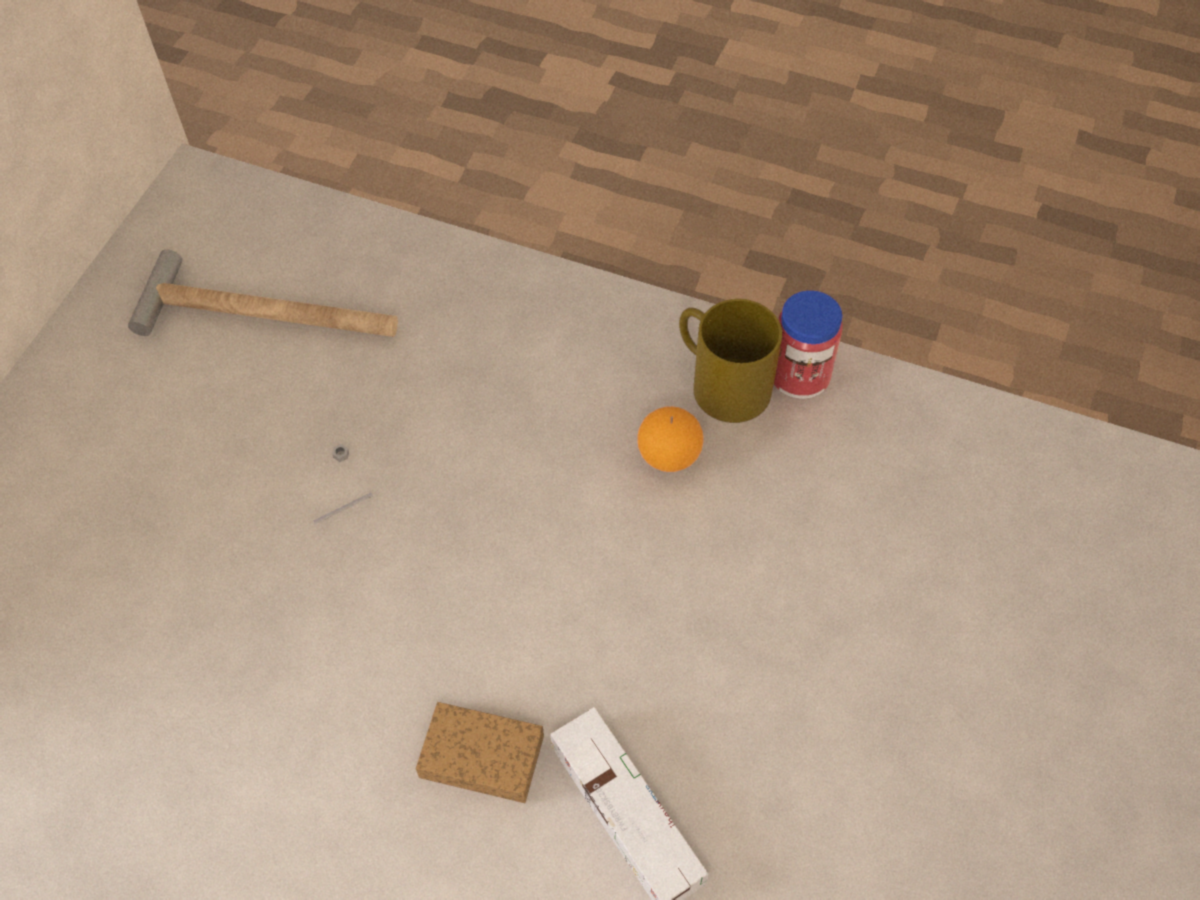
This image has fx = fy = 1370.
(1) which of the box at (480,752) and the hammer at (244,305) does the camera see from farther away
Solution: the hammer
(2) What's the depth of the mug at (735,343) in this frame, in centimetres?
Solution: ~154 centimetres
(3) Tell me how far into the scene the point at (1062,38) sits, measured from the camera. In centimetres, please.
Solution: ~316 centimetres
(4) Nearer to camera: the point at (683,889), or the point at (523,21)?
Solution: the point at (683,889)
